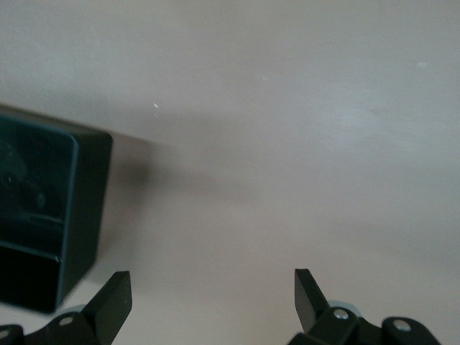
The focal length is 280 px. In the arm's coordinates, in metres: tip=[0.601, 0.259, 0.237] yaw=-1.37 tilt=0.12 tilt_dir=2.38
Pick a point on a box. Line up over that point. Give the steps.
Box: pixel (46, 215)
Going straight down, the gripper lands at: (239, 183)
Offset right in the picture ~ -0.278 m
Offset up in the picture ~ -0.041 m
Picture right, in the arm's axes = (cos(yaw), sin(yaw)) = (cos(-1.37), sin(-1.37)) = (0.199, -0.980)
Picture up, in the arm's axes = (-sin(yaw), cos(yaw)) = (0.980, 0.199)
Move = offset right * picture right + offset up * picture up = -0.278 * (0.199, -0.980) + (-0.041) * (0.980, 0.199) = (-0.096, 0.264) m
Target = tip + move = (0.601, 0.259) + (-0.096, 0.264) = (0.505, 0.523) m
Length of the move = sqrt((-0.096)**2 + 0.264**2) = 0.281 m
Lined up to begin with (within 0.02 m)? 0.281 >= 0.02, so no
